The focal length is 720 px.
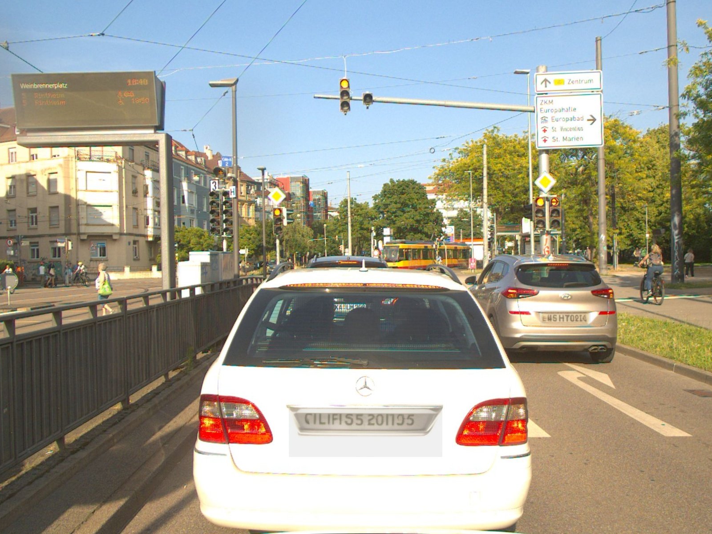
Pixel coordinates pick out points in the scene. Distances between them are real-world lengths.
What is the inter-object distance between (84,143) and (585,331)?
23.5 ft

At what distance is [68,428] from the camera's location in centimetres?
505

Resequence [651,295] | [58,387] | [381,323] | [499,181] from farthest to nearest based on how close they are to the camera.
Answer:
[499,181] → [651,295] → [58,387] → [381,323]

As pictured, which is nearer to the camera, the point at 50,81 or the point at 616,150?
the point at 50,81

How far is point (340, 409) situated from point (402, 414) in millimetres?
307

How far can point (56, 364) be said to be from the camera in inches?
192

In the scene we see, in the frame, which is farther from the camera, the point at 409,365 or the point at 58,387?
the point at 58,387

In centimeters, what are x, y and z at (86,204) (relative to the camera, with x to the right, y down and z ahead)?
(-2730, -606, 7336)

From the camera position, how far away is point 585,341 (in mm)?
10371

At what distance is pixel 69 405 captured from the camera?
507 centimetres

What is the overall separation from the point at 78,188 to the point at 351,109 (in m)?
61.2

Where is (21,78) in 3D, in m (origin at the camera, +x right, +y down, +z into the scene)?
(-3.85, -2.07, 8.32)

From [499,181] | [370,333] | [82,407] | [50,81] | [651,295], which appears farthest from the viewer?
[499,181]

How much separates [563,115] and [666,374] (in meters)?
10.4

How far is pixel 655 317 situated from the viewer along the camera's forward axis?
1622 cm

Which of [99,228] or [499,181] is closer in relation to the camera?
[499,181]

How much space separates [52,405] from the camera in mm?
4743

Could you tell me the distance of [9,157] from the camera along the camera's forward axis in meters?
78.0

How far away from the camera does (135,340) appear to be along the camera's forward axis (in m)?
6.64

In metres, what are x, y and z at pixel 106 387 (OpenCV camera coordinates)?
(-2.02, 0.93, 5.87)

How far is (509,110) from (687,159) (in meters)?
9.20

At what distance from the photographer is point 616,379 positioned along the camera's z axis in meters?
9.59

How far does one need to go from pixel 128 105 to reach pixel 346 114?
10979 millimetres
